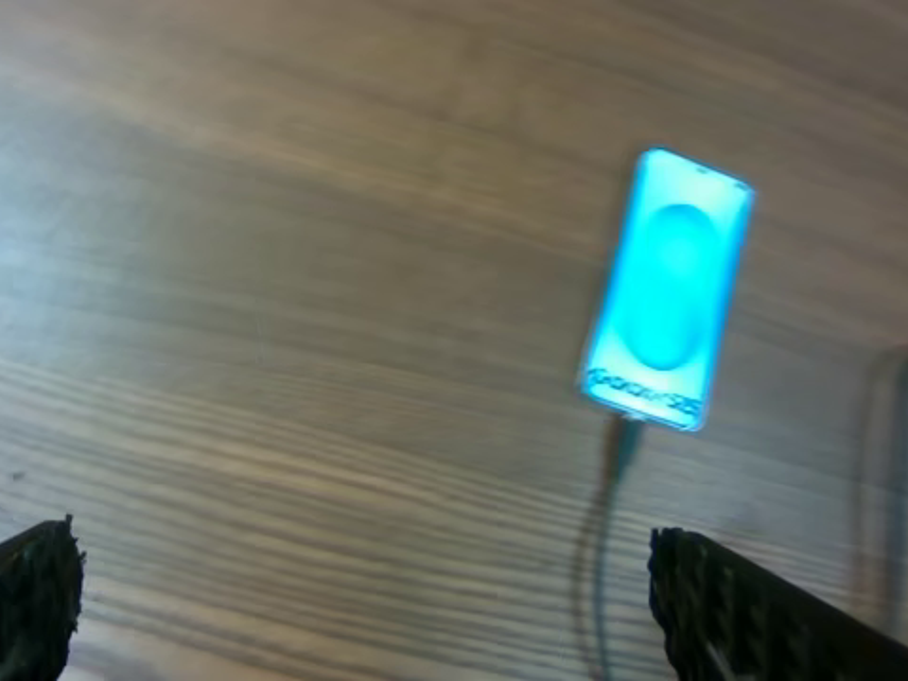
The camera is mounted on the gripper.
Prompt: What length does the phone have? (Unit: millimeters) A rough figure will do.
Response: 146

